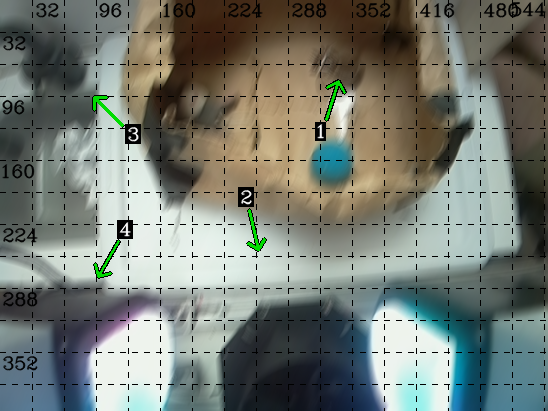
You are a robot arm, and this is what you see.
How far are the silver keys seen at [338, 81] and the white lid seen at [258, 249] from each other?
0.199 m.
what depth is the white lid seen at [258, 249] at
0.290 m.
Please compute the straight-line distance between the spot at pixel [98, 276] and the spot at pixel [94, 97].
0.210 m.
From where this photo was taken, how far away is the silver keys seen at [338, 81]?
0.300 m.
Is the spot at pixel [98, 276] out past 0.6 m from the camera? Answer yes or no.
No.
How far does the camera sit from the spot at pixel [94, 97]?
0.324 m.
